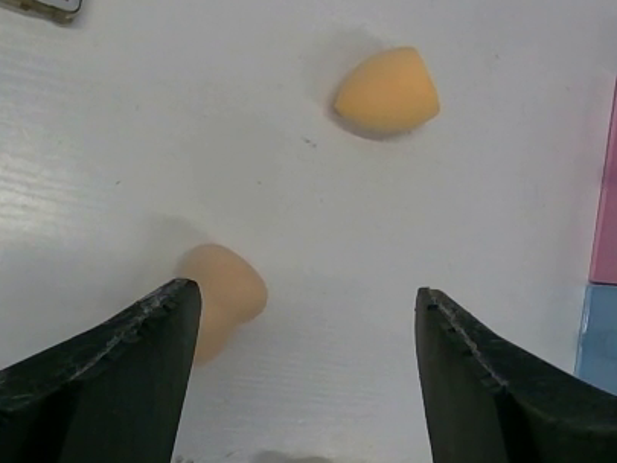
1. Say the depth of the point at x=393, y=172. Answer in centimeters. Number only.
32.1
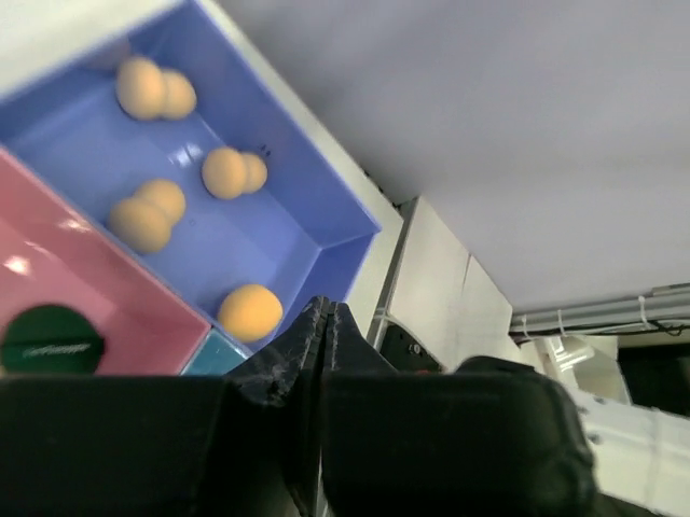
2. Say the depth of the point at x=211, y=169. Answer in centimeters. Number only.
31.9
